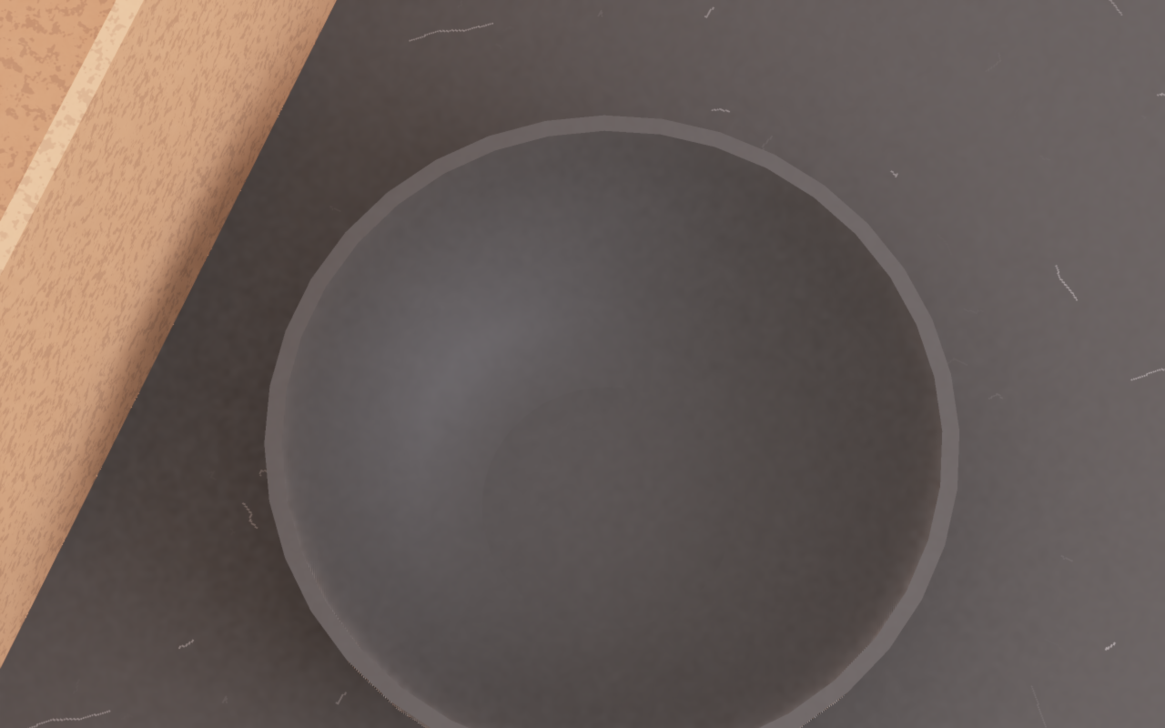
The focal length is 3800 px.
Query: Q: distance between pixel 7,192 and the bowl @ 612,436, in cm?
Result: 12.5 centimeters
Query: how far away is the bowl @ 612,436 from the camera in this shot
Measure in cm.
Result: 70.7 centimeters
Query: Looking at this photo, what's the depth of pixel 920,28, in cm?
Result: 73.9 centimeters
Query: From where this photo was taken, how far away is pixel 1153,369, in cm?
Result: 71.7 centimeters
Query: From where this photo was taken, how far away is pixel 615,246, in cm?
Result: 70.5 centimeters
